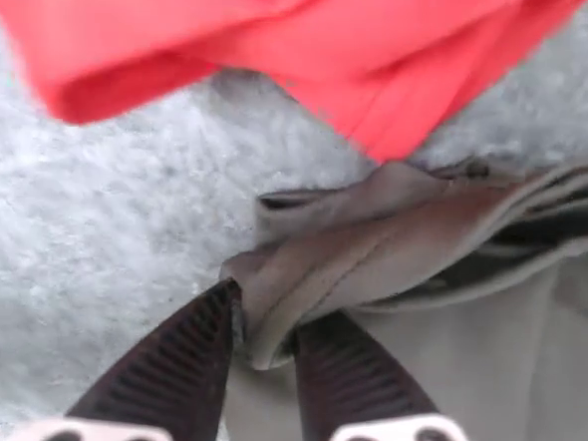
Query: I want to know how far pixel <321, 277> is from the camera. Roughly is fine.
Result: roughly 4 inches
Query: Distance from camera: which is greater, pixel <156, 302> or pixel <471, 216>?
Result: pixel <156, 302>
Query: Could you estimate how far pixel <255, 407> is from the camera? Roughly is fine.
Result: roughly 6 inches
